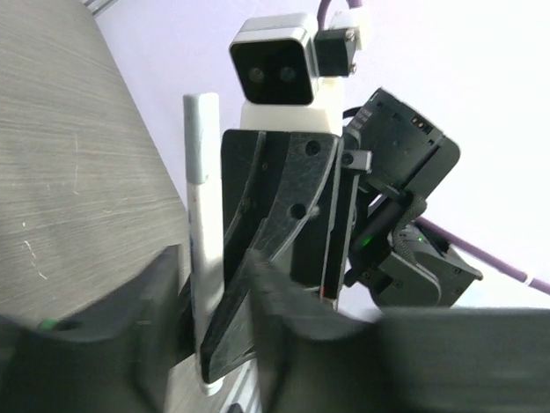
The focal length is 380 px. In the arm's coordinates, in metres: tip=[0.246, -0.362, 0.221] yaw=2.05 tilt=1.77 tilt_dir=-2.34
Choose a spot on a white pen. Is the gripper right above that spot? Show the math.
White pen: pixel (199, 103)
Spot straight below the gripper: left of the picture
Gap right in the picture ≈ -0.052 m (measured in the arm's xy plane; from this camera angle, the point appears right of the landing spot)
Gap up in the picture ≈ 0.002 m
Picture right, in the arm's axes = (cos(yaw), sin(yaw)) = (cos(2.05), sin(2.05)) = (-0.461, 0.887)
Picture up, in the arm's axes = (-sin(yaw), cos(yaw)) = (-0.887, -0.461)
Move = gap right × picture right + gap up × picture up = -0.052 × (-0.461, 0.887) + 0.002 × (-0.887, -0.461) = (0.022, -0.047) m
Goal = tip + move = (0.246, -0.362) + (0.022, -0.047) = (0.268, -0.409) m
Length of the move = √(0.022² + (-0.047)²) = 0.052 m
Lined up (within 0.02 m)? 0.052 ≥ 0.02, so no
